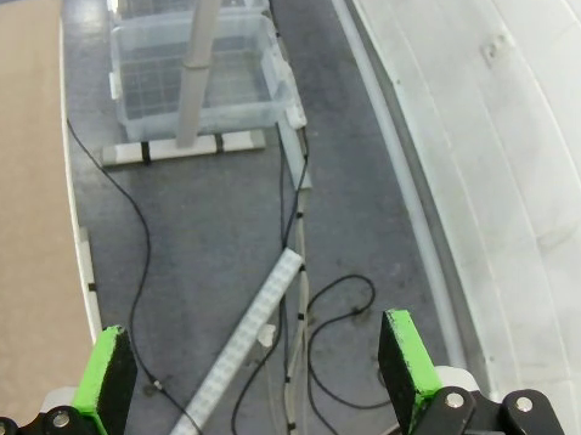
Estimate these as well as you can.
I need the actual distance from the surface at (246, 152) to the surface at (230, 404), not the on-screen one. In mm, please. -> It's about 751 mm.
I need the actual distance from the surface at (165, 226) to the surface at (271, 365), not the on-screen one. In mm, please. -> It's about 491 mm.
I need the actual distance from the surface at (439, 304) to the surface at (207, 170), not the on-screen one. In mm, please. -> It's about 848 mm.
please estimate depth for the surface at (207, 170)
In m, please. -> Close to 1.317 m.
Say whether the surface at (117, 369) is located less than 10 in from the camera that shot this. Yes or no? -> Yes.
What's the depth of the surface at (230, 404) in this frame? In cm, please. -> The camera is 111.6 cm from the surface at (230, 404).
